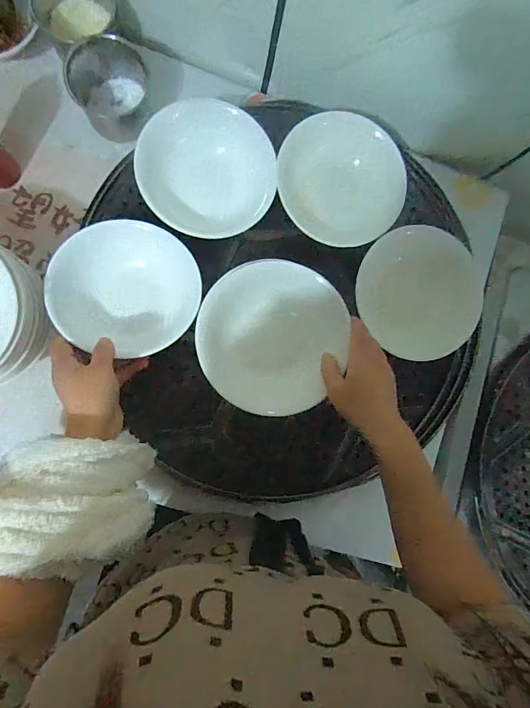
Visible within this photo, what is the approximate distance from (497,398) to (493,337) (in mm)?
95

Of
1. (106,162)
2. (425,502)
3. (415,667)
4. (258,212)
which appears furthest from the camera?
(106,162)

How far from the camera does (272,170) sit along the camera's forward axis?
0.50 meters

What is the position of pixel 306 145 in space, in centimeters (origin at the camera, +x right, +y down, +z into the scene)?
(5.4, -26.8, 51.0)

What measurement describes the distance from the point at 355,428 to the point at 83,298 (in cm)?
34.0

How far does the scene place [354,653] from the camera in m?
0.20

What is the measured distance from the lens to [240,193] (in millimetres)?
498

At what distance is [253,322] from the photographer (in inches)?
18.07

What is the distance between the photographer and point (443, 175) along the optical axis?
0.63 meters

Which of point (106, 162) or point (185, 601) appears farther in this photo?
point (106, 162)

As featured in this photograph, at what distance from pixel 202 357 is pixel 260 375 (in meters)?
0.07

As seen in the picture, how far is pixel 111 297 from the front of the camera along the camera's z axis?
0.47 metres

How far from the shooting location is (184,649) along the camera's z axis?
0.18 metres

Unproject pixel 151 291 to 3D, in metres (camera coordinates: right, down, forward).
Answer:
(-0.139, -0.076, 0.485)

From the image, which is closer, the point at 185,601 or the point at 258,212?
the point at 185,601

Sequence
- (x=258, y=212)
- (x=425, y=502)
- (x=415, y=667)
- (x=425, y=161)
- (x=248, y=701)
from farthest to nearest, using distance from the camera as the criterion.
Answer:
(x=425, y=161) → (x=258, y=212) → (x=425, y=502) → (x=415, y=667) → (x=248, y=701)

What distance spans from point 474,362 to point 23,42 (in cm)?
77.2

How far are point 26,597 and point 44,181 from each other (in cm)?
49.7

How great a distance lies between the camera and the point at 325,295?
0.45 metres

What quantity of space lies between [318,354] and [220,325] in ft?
0.38

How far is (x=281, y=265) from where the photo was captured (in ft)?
1.50

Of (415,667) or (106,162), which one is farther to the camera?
(106,162)

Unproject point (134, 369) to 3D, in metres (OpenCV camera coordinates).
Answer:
(-0.148, 0.018, 0.450)
